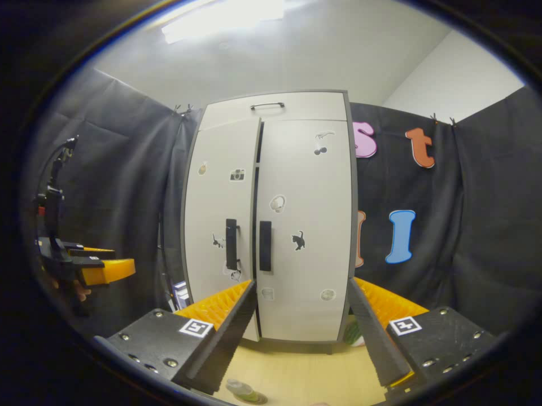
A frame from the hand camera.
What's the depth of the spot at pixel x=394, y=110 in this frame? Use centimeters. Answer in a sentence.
Measured from the camera, the spot at pixel x=394, y=110 is 74.6 centimeters away.
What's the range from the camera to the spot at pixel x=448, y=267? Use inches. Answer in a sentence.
In camera coordinates, the spot at pixel x=448, y=267 has a depth of 23.5 inches.
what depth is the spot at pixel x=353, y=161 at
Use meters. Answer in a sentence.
Measured from the camera, the spot at pixel x=353, y=161 is 0.442 meters away.
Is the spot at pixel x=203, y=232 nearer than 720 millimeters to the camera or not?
yes
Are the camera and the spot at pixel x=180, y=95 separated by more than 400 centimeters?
no
